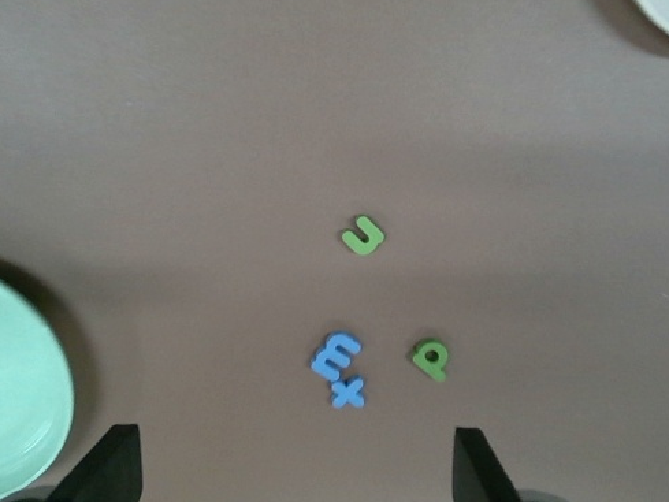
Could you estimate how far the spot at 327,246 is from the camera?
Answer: 38.2 centimetres
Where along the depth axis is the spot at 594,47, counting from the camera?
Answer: 35.8 centimetres
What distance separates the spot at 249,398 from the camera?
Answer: 40.9 centimetres
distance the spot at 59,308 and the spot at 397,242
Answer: 24.9 centimetres
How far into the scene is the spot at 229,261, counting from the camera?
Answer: 38.0 centimetres
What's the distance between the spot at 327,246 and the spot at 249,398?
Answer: 13.5 centimetres
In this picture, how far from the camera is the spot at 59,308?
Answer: 37.9 centimetres
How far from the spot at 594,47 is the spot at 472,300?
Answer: 19.4 centimetres
